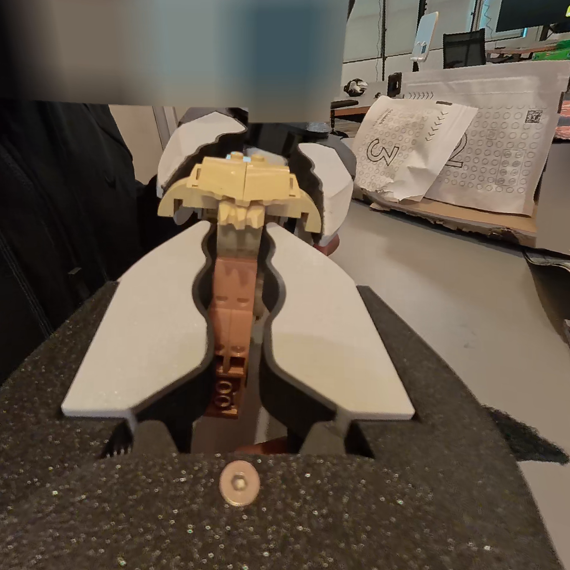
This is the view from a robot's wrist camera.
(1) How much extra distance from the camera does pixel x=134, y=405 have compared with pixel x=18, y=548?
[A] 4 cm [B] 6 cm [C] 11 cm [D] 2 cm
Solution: [D] 2 cm
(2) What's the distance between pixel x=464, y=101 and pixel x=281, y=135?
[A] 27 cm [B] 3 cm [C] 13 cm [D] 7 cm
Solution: [A] 27 cm
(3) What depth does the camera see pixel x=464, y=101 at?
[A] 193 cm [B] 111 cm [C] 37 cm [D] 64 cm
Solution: [C] 37 cm
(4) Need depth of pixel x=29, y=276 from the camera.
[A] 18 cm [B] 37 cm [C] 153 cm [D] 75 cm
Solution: [A] 18 cm
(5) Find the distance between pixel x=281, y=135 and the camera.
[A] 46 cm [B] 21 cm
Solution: [B] 21 cm
